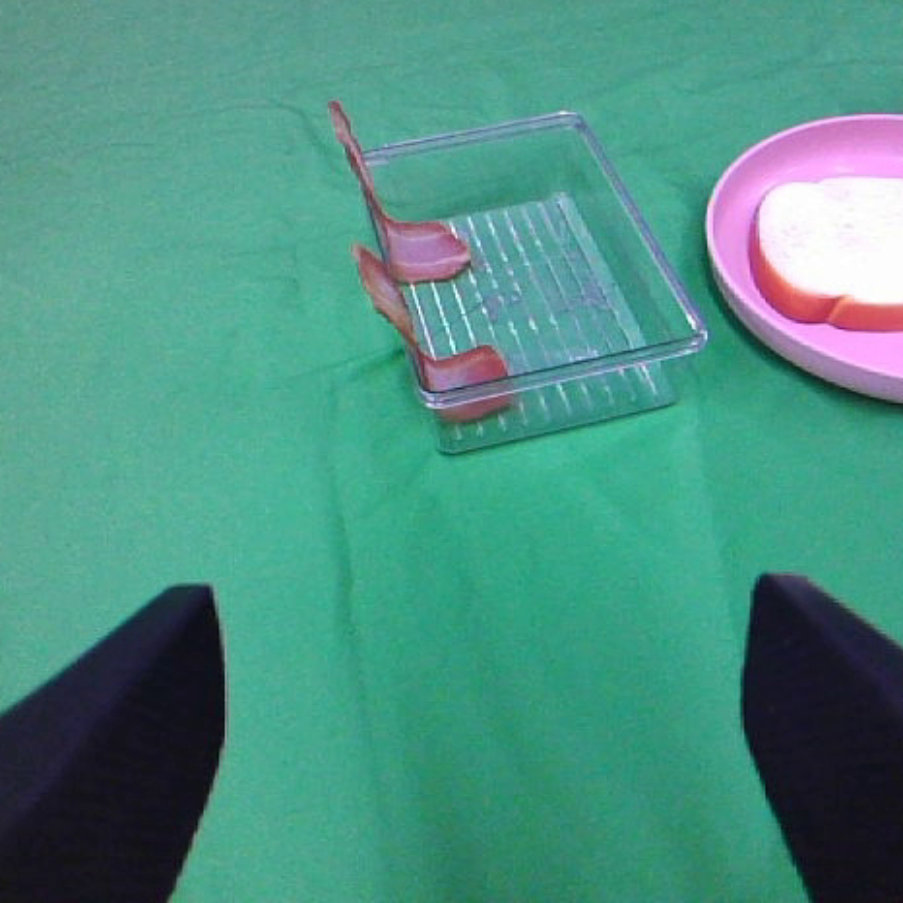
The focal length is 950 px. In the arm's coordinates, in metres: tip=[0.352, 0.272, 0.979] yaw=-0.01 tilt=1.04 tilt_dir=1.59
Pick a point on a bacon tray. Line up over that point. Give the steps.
Bacon tray: pixel (638, 264)
Where the gripper would land: below the picture
Error right in the picture ≈ 0.078 m
Error up in the picture ≈ 0.310 m
Picture right, in the arm's axes = (cos(yaw), sin(yaw)) = (cos(-0.01), sin(-0.01)) = (1.000, -0.010)
Picture up, in the arm's axes = (-sin(yaw), cos(yaw)) = (0.010, 1.000)
Move = error right × picture right + error up × picture up = 0.078 × (1.000, -0.010) + 0.310 × (0.010, 1.000) = (0.081, 0.309) m
Goal = tip + move = (0.352, 0.272) + (0.081, 0.309) = (0.433, 0.581) m
Distance to move = √(0.081² + 0.309²) = 0.319 m
Lined up before the move (within 0.02 m)? 0.319 ≥ 0.02, so no
